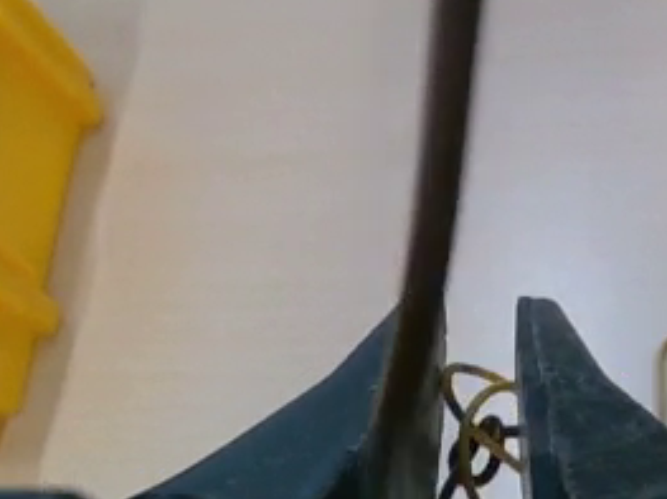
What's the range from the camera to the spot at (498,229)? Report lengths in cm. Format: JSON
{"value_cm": 33.0}
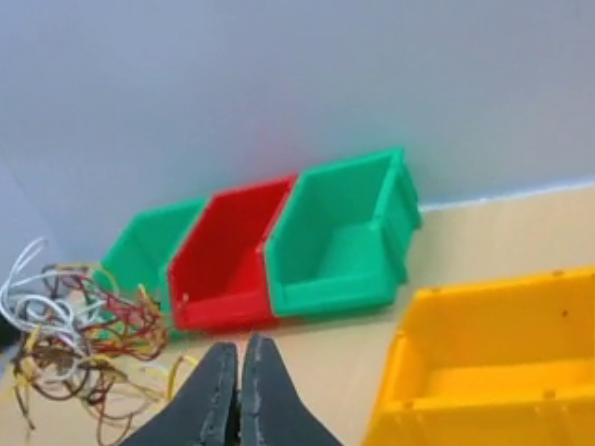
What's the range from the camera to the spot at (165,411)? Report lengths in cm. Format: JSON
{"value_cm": 10.3}
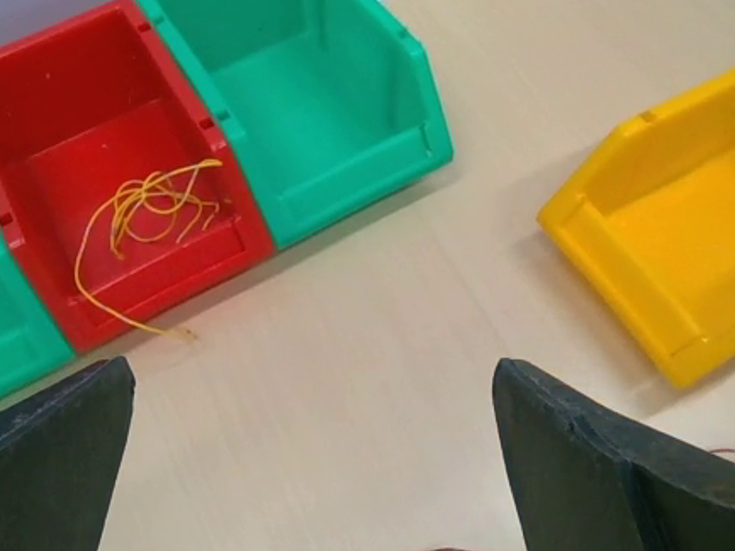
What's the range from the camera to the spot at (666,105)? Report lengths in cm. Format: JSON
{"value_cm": 34.8}
